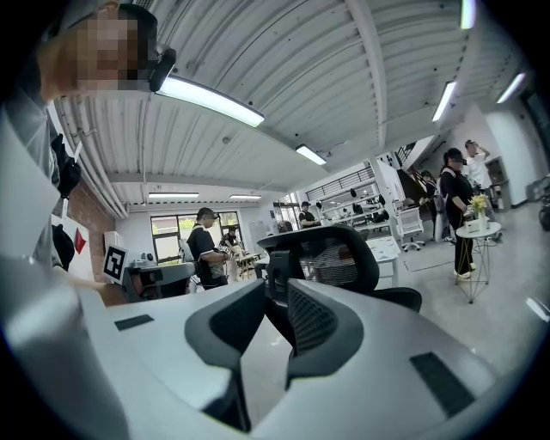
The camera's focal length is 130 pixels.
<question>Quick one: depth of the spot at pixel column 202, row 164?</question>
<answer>About 8.2 ft</answer>
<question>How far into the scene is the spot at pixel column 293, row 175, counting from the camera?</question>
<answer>About 14.6 ft</answer>
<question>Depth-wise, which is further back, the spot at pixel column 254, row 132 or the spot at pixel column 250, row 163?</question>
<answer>The spot at pixel column 250, row 163</answer>
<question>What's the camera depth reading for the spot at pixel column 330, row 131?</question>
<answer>About 7.7 ft</answer>
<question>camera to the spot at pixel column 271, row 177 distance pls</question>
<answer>About 13.8 ft</answer>
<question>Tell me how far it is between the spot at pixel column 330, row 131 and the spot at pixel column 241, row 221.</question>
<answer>About 14.6 ft</answer>
